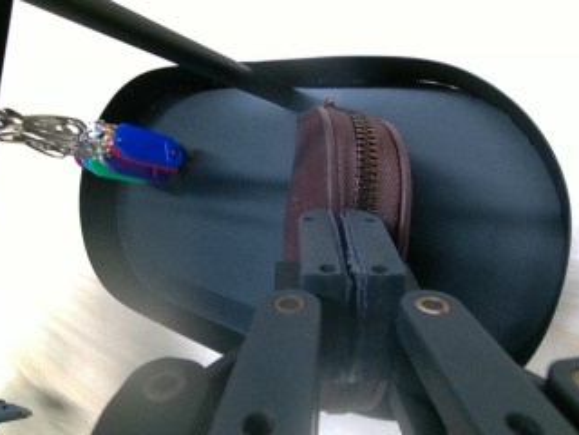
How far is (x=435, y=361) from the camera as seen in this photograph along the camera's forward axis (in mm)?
58

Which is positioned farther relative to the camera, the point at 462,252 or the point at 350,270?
the point at 462,252

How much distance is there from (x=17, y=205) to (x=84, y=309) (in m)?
0.162

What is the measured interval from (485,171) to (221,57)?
129mm

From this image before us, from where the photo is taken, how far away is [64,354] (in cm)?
34.6

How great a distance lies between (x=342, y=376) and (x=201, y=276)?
0.605ft

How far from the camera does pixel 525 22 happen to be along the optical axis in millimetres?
162

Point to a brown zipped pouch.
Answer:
(353, 176)

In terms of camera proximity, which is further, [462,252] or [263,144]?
[263,144]

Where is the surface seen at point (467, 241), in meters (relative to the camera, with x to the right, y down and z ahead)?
(0.078, 0.011, 0.168)

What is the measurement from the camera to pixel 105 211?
305 millimetres

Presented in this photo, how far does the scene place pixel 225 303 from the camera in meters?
0.245

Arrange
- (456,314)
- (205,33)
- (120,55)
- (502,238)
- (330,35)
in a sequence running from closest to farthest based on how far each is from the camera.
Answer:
(456,314), (502,238), (330,35), (205,33), (120,55)

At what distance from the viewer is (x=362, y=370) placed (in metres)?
0.085

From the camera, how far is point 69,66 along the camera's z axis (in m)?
0.366

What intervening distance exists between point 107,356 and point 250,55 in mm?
248

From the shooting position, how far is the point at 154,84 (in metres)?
0.265

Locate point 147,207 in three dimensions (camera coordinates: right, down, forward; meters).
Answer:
(-0.104, -0.007, 0.292)
